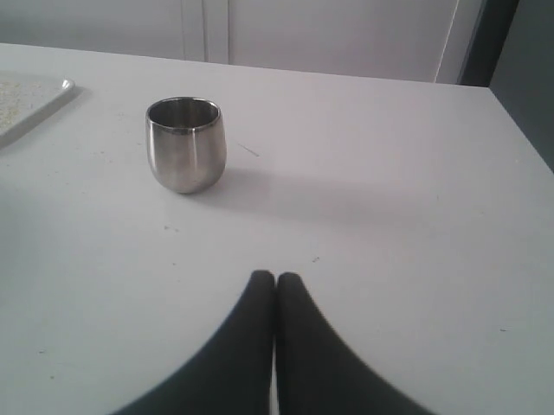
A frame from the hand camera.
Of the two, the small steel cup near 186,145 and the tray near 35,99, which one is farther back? the tray
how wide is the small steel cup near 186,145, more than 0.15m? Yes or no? no
